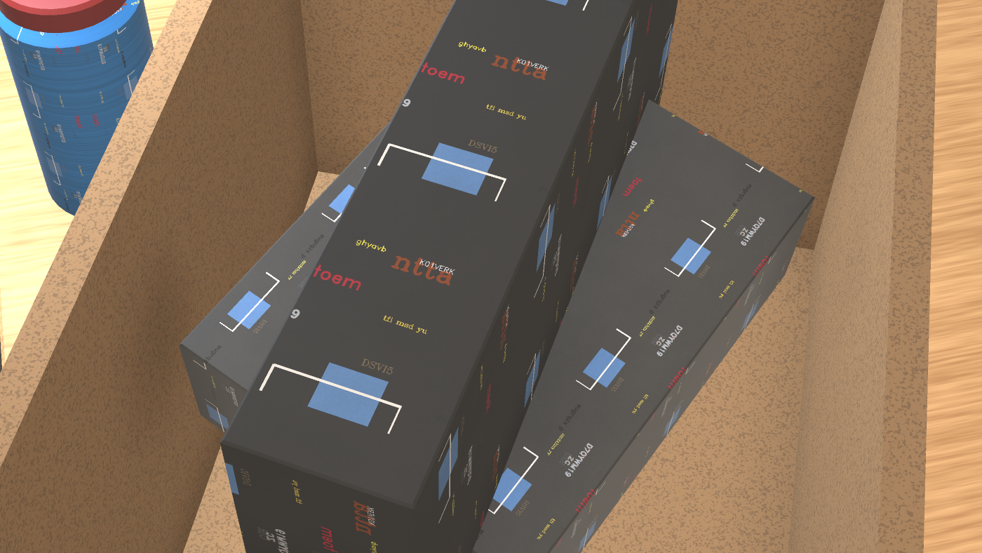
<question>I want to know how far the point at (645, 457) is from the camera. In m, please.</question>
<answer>0.630 meters</answer>
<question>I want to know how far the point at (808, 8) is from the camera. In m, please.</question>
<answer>0.706 meters</answer>
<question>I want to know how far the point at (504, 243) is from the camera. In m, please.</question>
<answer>0.468 meters</answer>
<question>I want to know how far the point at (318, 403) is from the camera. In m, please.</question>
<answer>0.435 meters</answer>
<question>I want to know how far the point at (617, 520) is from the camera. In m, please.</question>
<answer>0.729 meters</answer>
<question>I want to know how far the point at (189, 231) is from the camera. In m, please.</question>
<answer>0.645 meters</answer>
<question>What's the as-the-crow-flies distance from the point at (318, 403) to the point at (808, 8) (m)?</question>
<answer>0.367 meters</answer>
